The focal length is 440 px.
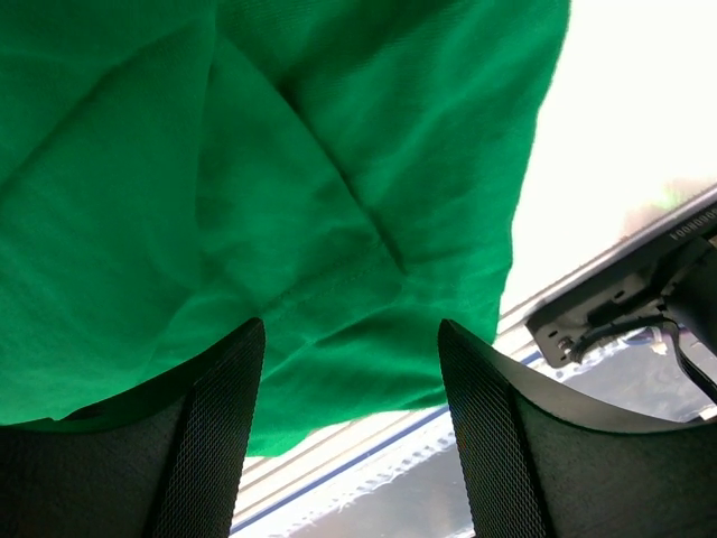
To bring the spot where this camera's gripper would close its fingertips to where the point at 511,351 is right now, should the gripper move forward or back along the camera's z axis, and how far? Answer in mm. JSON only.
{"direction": "forward", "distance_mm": 112}

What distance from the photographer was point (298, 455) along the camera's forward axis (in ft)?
0.89

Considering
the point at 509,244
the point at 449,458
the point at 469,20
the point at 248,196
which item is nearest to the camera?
the point at 469,20

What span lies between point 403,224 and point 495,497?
0.08 m

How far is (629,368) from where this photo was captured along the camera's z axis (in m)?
0.35

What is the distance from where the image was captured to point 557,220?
187mm

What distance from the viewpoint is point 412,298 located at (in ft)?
0.52

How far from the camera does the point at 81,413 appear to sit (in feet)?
0.23

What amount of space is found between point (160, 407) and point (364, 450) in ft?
0.81

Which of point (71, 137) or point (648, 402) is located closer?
point (71, 137)

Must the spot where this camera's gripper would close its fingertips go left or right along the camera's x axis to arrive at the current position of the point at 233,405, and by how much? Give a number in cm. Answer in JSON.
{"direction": "left", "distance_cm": 2.8}

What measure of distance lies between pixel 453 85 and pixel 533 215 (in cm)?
8.7

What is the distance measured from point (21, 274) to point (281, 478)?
23.3cm

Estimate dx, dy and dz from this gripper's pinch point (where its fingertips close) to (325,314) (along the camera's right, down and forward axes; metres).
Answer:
(-0.009, -0.003, 0.007)

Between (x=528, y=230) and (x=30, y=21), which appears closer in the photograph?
(x=30, y=21)

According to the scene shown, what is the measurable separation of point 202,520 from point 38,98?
85 mm

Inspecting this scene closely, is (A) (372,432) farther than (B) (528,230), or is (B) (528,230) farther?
(A) (372,432)

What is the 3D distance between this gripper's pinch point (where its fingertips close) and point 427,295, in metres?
0.03

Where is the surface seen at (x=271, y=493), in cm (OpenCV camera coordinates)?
(-6.1, 15.3, 30.1)

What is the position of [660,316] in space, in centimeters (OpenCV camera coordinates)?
(16.7, 2.5, 24.2)

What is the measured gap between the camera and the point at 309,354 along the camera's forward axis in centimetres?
16.4

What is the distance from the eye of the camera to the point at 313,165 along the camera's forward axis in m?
0.12

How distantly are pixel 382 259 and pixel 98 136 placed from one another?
88mm

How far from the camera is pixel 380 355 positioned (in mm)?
168

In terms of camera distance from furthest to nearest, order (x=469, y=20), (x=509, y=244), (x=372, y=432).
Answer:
(x=372, y=432)
(x=509, y=244)
(x=469, y=20)

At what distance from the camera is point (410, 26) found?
97 mm

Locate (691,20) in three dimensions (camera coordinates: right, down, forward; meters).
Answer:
(0.102, -0.077, 0.134)
